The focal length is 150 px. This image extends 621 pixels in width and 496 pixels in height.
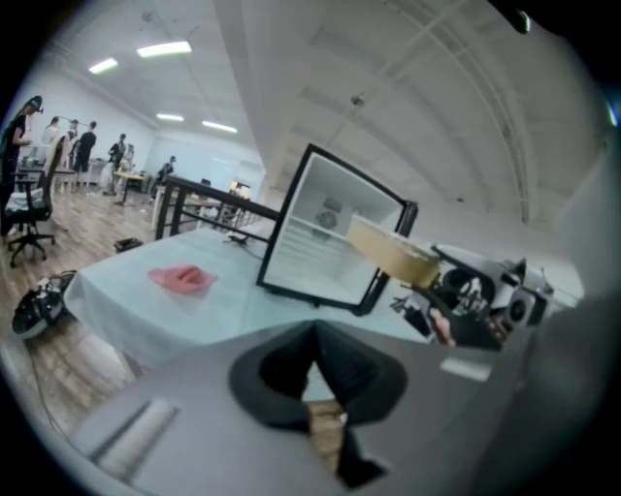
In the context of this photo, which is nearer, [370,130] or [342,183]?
[342,183]

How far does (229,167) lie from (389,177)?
4412 mm

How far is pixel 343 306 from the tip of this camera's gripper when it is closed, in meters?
0.444

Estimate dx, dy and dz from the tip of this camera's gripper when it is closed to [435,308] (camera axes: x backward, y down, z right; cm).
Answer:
(-1.3, 1.2, 12.5)

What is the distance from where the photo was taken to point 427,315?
5.13 inches

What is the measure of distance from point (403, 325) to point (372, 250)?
61.0cm

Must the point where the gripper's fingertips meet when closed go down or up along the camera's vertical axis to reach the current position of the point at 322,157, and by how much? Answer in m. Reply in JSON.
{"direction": "up", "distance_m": 0.303}

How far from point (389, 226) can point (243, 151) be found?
4631 millimetres

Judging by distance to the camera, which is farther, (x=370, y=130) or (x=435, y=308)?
(x=370, y=130)

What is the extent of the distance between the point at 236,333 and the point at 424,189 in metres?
4.980

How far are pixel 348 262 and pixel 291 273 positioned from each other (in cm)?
27.3

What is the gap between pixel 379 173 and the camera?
3334 mm

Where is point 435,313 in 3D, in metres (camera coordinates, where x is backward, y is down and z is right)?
(-0.120, 0.070, 0.131)

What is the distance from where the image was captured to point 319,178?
1.636 feet

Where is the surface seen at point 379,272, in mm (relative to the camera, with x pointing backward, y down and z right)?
(-490, 88, 243)

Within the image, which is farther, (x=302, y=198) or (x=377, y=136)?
(x=377, y=136)

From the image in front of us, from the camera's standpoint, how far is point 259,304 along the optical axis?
14.59 inches

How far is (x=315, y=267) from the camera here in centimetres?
65.5

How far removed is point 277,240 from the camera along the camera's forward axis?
0.393 metres

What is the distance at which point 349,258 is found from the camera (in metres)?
0.657

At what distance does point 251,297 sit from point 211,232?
620mm

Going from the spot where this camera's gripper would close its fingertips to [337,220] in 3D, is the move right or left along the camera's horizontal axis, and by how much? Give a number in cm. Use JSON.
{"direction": "right", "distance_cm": 10.3}

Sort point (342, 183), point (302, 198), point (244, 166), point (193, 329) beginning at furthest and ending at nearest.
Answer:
point (244, 166) → point (302, 198) → point (342, 183) → point (193, 329)

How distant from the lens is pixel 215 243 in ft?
2.082

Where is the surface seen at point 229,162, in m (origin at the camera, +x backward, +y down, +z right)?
(-3.518, -2.465, -2.351)

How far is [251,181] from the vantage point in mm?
3789

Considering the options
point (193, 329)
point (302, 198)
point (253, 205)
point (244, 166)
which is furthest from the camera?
point (244, 166)
